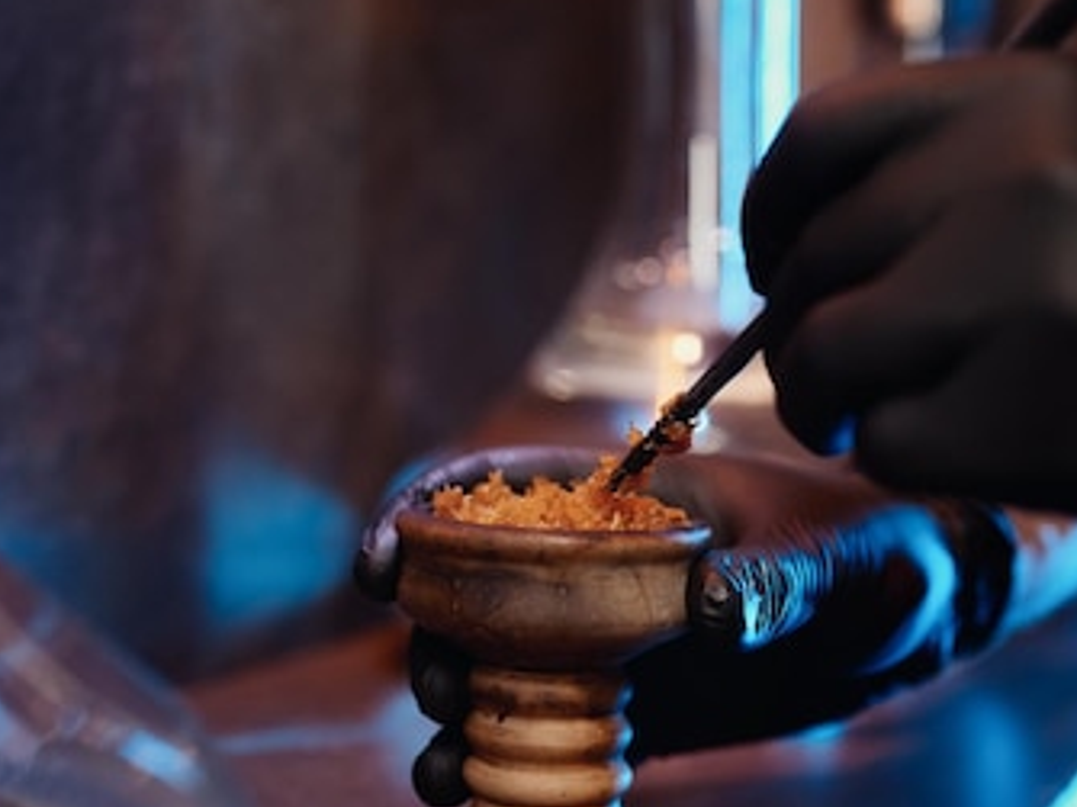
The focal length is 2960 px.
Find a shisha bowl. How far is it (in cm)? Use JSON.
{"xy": [544, 686], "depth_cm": 72.8}
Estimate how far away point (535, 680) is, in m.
0.728
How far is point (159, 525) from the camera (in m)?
1.019
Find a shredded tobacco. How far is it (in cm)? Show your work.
Position in the image: (557, 503)
Endpoints: (432, 499), (686, 512)
Size in pixels = √((686 − 432)² + (512 − 499)²) = 254 px
Physical size ≈ 6.4 cm
Depth = focal length × physical size / size in pixels = 2960 × 6.4 / 254 = 74.6 cm
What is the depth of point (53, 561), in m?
0.960
